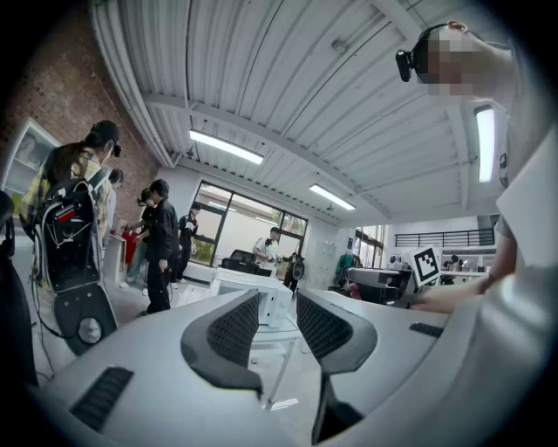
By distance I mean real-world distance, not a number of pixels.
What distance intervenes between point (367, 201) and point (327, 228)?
213.6cm

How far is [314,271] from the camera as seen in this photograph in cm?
388.6

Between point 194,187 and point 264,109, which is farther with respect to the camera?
point 194,187

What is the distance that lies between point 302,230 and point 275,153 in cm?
285.2

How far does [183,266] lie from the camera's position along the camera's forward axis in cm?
240.8

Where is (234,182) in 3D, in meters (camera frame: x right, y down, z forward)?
(-1.219, -1.144, 3.371)

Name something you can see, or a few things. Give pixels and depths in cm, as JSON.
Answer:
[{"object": "microwave", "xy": [267, 300], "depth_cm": 72.7}]

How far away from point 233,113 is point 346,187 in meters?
2.333

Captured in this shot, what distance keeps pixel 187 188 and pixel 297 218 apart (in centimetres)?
347.9

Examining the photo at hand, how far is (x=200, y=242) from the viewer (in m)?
3.231

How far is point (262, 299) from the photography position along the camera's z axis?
775mm

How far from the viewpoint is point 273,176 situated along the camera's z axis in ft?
10.081

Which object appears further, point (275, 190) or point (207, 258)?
point (275, 190)

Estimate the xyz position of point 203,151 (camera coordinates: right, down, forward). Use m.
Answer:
(-1.722, -1.661, 2.541)

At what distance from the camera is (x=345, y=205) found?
107.63 inches

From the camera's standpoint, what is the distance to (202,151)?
254.9cm

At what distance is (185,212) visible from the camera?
294.6cm

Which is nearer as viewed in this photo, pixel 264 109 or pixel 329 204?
pixel 264 109
